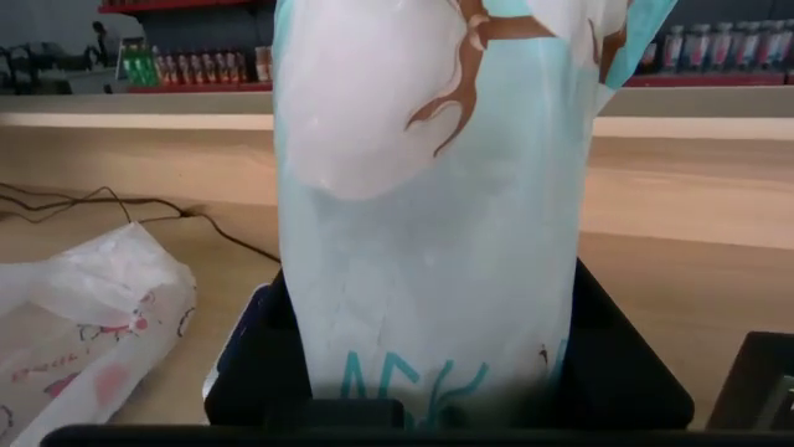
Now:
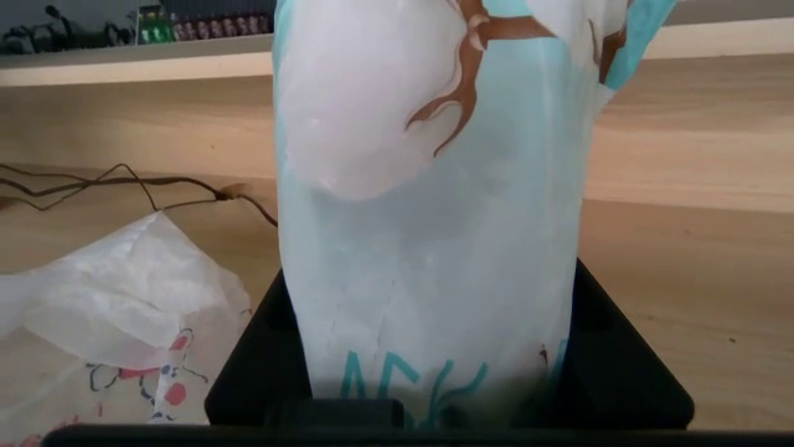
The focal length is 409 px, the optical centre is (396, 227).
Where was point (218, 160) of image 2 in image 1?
[186, 186]
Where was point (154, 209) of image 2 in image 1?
[130, 222]
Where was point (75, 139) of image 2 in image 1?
[66, 165]
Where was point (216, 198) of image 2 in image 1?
[181, 215]
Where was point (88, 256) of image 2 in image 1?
[82, 251]
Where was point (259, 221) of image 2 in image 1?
[215, 235]
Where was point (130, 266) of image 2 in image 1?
[113, 258]
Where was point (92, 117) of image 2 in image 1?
[83, 148]
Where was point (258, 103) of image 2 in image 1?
[218, 144]
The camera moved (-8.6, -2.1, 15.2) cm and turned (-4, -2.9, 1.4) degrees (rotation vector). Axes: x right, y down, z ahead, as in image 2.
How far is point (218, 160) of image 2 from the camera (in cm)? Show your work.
In image 1: (186, 186)
Lens distortion: small
Without the rotation = (186, 186) rotated by (4, 2.9, -1.4) degrees = (209, 163)
Shift in x = 209 − 218 = -9 px, too small to triangulate
Depth ≈ 55.9 cm
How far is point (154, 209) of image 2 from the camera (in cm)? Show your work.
In image 1: (130, 222)
Lens distortion: small
Without the rotation = (130, 222) rotated by (4, 2.9, -1.4) degrees = (157, 200)
Shift in y = 200 − 209 = -9 px, too small to triangulate
Depth ≈ 50.4 cm
